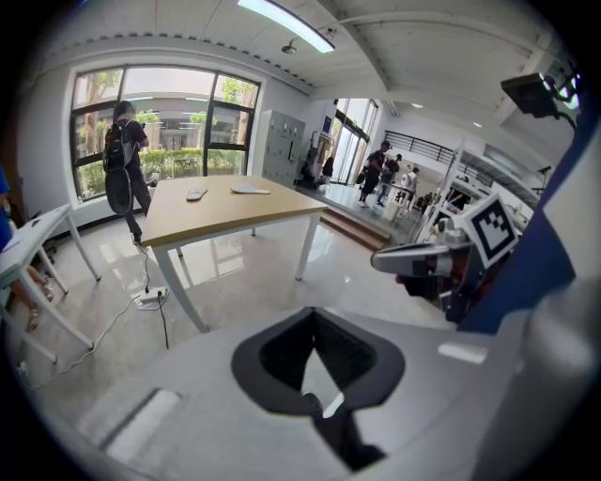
Prompt: Which is closer to the camera if you compare pixel column 302, row 170 and pixel column 235, row 269?
Response: pixel column 235, row 269

Prompt: Determine whether pixel column 291, row 303 is located at a distance greater than 0.4m from the camera.
Response: Yes

Prompt: How far away from the viewer does pixel column 415, row 178 sit in meters?
Response: 3.81

Prompt: In three-dimensional space, how far apart are pixel column 302, row 170 and pixel column 346, row 194 in meters?
Response: 1.66

